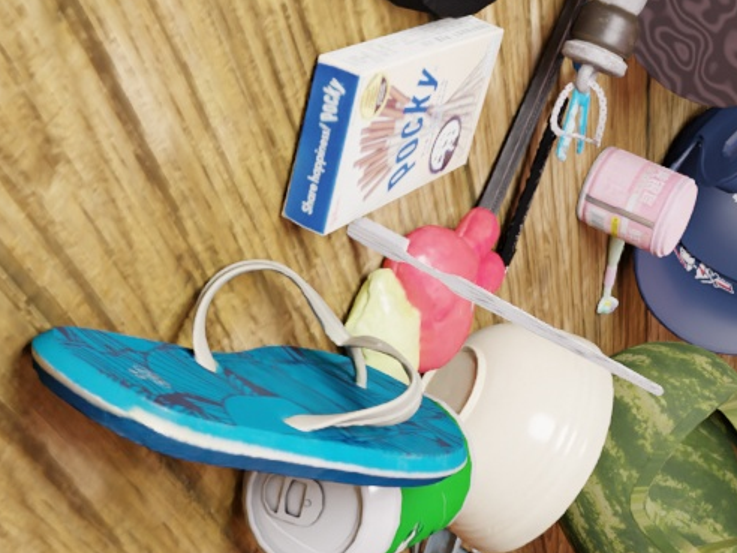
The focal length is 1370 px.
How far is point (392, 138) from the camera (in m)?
0.667
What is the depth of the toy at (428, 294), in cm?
78.7
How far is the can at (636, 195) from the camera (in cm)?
108.8
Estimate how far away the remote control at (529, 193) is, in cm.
92.0
